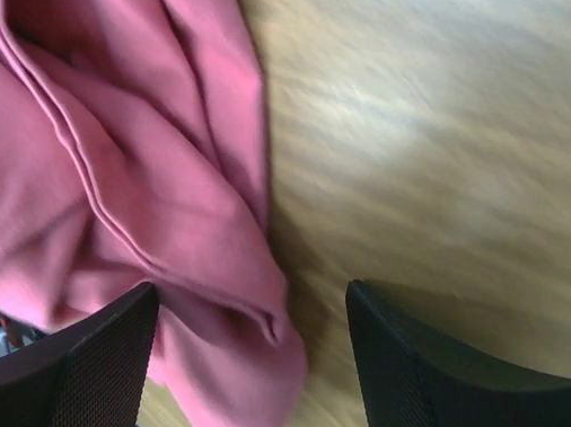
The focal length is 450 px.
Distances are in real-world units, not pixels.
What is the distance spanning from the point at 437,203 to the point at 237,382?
9.2cm

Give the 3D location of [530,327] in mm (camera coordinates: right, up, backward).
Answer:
(65, -30, -118)

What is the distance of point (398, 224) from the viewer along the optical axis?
0.431ft

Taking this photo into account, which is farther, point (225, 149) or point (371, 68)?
point (225, 149)

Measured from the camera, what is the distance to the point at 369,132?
12.7cm

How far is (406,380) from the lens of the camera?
3.38 inches

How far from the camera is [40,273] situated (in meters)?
0.148

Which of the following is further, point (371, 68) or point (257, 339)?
point (257, 339)

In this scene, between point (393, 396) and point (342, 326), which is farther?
point (342, 326)

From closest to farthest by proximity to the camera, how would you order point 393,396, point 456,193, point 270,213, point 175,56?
point 393,396 → point 456,193 → point 175,56 → point 270,213

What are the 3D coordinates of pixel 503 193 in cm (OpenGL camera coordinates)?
(5.3, 0.5, -11.1)

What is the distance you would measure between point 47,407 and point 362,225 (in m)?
0.097

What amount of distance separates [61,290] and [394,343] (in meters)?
0.118

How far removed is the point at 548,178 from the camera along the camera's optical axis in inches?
4.10

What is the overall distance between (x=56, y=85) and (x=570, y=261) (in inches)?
6.20

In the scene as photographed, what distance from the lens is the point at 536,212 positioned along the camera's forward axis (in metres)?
0.108

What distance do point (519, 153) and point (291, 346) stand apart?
9.9 centimetres

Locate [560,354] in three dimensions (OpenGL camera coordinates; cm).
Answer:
(7.1, -3.7, -11.6)

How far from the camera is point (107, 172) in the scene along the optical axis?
0.140 meters

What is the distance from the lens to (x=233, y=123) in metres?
0.148

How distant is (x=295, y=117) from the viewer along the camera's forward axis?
0.141 m

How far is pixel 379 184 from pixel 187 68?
0.071 meters

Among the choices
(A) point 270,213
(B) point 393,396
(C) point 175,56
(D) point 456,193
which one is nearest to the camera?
(B) point 393,396
